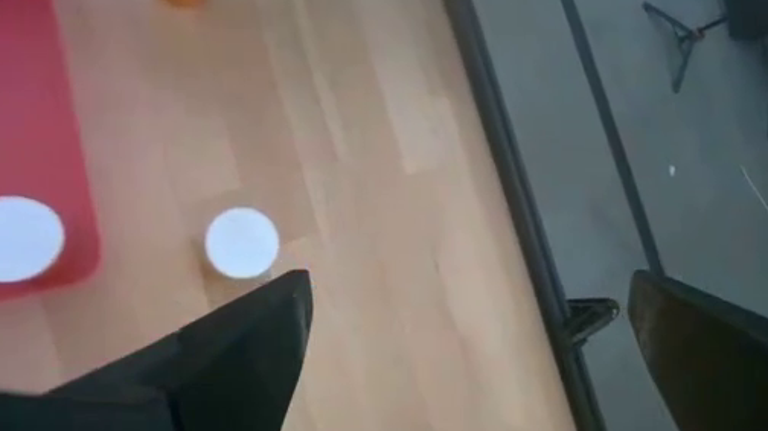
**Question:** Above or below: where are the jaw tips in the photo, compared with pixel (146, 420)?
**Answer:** Above.

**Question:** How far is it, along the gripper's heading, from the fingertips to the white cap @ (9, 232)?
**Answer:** 14.1 cm.

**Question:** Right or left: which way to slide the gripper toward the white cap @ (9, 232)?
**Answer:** Left.

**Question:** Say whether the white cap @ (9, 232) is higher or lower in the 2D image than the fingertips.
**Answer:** Higher.

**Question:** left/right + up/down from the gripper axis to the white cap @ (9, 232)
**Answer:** Left 22.3 cm, down 4.2 cm.

